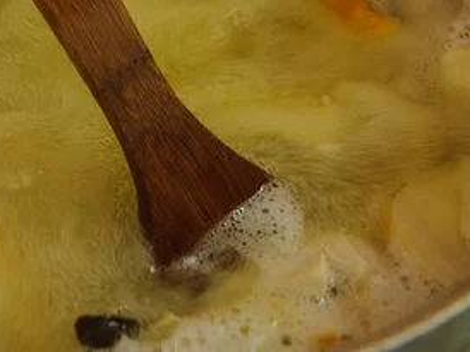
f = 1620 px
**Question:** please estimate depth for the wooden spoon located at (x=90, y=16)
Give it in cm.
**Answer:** About 60.6 cm from the camera.

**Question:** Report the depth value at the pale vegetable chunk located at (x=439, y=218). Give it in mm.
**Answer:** Roughly 615 mm from the viewpoint.

